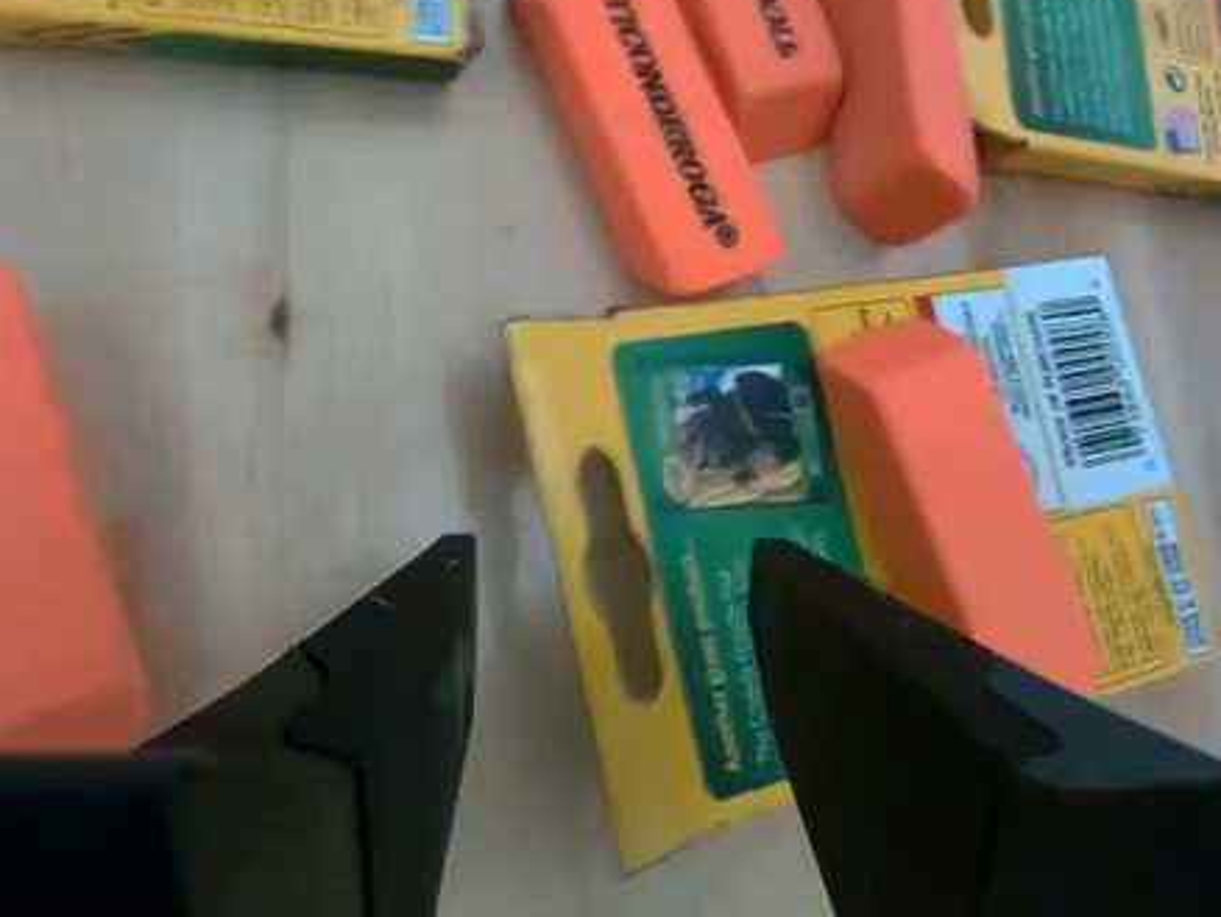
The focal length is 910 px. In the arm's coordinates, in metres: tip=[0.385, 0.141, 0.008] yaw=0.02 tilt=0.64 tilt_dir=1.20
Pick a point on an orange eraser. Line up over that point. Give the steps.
Orange eraser: at (6, 620)
Where the gripper would land: (594, 580)
Offset right in the picture ≈ -0.068 m
Offset up in the picture ≈ -0.006 m
Picture right, in the arm's axes = (cos(yaw), sin(yaw)) = (cos(0.02), sin(0.02)) = (1.000, 0.020)
Picture up, in the arm's axes = (-sin(yaw), cos(yaw)) = (-0.020, 1.000)
Move = offset right × picture right + offset up × picture up = -0.068 × (1.000, 0.020) + (-0.006) × (-0.020, 1.000) = (-0.068, -0.007) m
New position = tip + move = (0.385, 0.141) + (-0.068, -0.007) = (0.317, 0.134) m
Length of the move = √((-0.068)² + (-0.007)²) = 0.068 m
Already lined up (within 0.02 m)? 0.068 ≥ 0.02, so no
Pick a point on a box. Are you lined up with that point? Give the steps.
Box: at (670, 391)
Where the gripper would land: (594, 580)
Offset right in the picture ≈ 0.012 m
Offset up in the picture ≈ 0.026 m
Picture right, in the arm's axes = (cos(yaw), sin(yaw)) = (cos(0.02), sin(0.02)) = (1.000, 0.020)
Picture up, in the arm's axes = (-sin(yaw), cos(yaw)) = (-0.020, 1.000)
Move = offset right × picture right + offset up × picture up = 0.012 × (1.000, 0.020) + 0.026 × (-0.020, 1.000) = (0.011, 0.026) m
New position = tip + move = (0.385, 0.141) + (0.011, 0.026) = (0.396, 0.167) m
Length of the move = √(0.011² + 0.026²) = 0.028 m
Lined up (within 0.02 m)? 0.028 ≥ 0.02, so no
